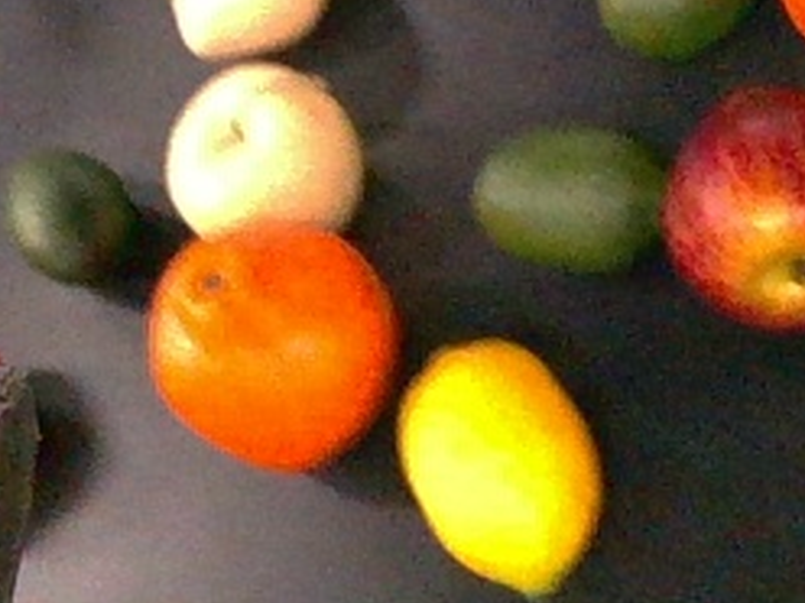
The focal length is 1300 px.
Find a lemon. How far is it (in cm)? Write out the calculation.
Location: (498, 449)
Endpoints: (445, 352), (560, 581)
Size in the image = sqrt((560 - 445)^2 + (581 - 352)^2) = 256 px
Physical size ≈ 8.9 cm
Distance from the camera = focal length * physical size / size in the image = 1300 * 8.9 / 256 = 45.2 cm
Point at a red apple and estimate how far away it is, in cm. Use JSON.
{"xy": [780, 212], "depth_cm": 44.0}
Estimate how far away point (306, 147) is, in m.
0.548
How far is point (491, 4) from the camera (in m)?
0.629
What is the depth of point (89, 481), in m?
0.577
